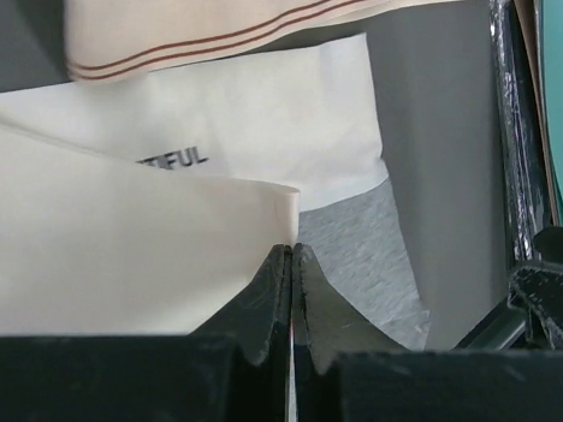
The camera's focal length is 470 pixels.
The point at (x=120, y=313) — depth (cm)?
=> Approx. 16.2 cm.
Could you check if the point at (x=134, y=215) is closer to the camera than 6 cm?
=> No.
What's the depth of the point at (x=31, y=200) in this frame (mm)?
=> Approx. 148 mm.
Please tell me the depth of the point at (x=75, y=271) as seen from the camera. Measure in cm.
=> Approx. 15.7 cm.
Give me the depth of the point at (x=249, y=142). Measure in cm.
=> Approx. 19.1 cm.
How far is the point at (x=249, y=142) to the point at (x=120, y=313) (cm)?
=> Approx. 8.1 cm.
